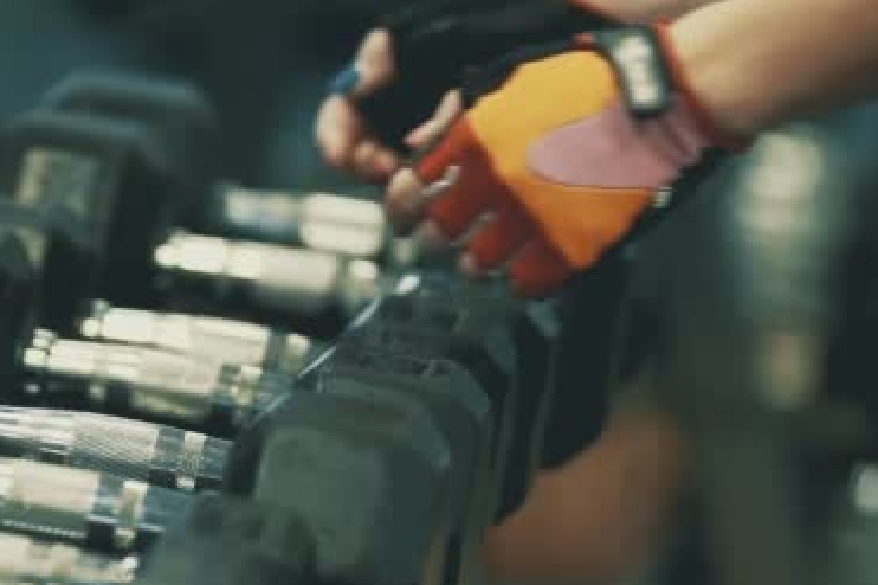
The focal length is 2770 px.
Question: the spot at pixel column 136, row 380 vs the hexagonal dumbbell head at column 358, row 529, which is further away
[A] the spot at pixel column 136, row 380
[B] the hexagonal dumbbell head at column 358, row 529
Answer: [A] the spot at pixel column 136, row 380

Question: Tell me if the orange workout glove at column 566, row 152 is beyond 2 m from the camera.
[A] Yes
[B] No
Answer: [B] No

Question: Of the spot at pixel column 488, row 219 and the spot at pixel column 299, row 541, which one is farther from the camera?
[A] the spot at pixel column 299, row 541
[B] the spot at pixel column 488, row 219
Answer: [B] the spot at pixel column 488, row 219

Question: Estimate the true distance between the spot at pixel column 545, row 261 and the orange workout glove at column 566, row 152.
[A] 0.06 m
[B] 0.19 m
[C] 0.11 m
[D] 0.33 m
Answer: [A] 0.06 m

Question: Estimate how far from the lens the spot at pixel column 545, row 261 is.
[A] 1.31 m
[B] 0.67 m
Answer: [A] 1.31 m

